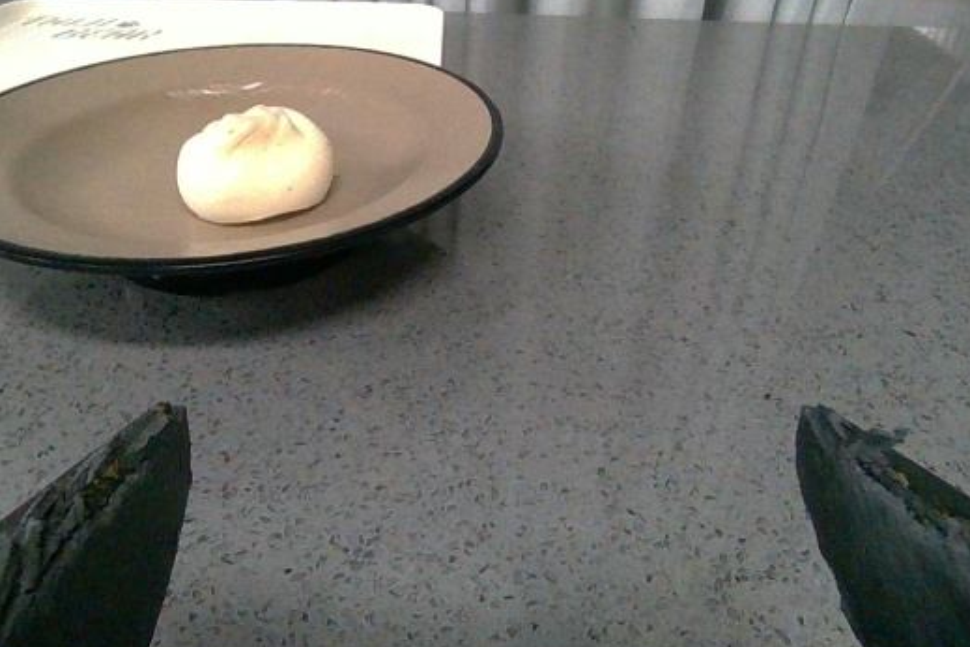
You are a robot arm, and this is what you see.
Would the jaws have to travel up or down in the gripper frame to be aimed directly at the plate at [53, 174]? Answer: down
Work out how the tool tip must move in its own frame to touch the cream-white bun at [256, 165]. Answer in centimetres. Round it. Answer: left 7 centimetres; down 4 centimetres; forward 18 centimetres
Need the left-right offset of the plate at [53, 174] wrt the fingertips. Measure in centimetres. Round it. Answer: left 16 centimetres
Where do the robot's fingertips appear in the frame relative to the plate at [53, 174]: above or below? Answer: below
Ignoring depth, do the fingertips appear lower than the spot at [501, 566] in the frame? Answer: nope
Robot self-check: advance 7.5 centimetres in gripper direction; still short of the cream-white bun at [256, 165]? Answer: yep
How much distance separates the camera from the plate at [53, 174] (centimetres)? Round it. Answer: about 31 centimetres
